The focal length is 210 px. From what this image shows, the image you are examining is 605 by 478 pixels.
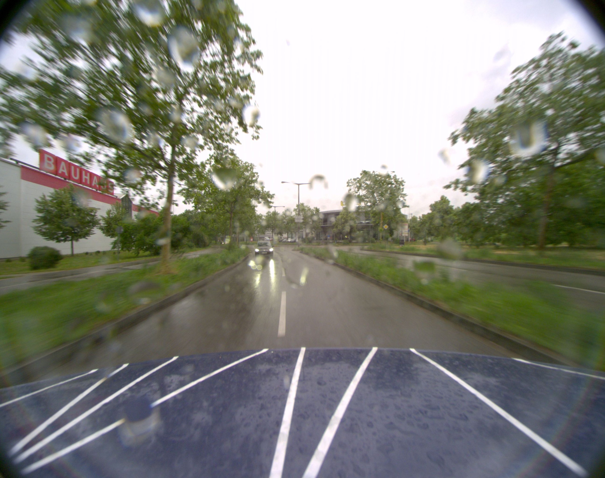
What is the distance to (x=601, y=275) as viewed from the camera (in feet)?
24.3

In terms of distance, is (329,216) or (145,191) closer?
(145,191)

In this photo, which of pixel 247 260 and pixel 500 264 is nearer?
pixel 500 264

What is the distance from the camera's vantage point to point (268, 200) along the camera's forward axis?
23.1 m

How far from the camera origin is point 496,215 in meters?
24.6

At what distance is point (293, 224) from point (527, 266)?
52.6 metres

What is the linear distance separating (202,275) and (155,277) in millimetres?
1635

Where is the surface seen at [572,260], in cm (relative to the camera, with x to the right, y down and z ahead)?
(1239, 90, 979)

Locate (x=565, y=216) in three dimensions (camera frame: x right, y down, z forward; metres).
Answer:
(25.71, -2.43, 20.86)

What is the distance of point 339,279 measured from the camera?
28.6 feet

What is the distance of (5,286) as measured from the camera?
7.63 metres

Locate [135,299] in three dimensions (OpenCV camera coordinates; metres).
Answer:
(-4.48, 1.55, 5.67)

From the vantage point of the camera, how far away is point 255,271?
38.5 feet

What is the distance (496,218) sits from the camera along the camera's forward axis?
20.9 meters

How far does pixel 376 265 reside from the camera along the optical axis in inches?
383

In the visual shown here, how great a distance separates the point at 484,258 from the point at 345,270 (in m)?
8.61

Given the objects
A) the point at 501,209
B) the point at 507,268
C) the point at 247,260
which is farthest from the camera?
the point at 501,209

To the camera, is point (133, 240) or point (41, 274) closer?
point (41, 274)

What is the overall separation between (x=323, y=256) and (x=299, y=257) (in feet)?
15.9

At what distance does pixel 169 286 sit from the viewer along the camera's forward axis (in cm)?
726

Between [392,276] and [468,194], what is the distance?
13.0m

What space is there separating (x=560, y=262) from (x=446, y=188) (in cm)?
752

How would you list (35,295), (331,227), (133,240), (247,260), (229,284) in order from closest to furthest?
(35,295) → (229,284) → (247,260) → (133,240) → (331,227)
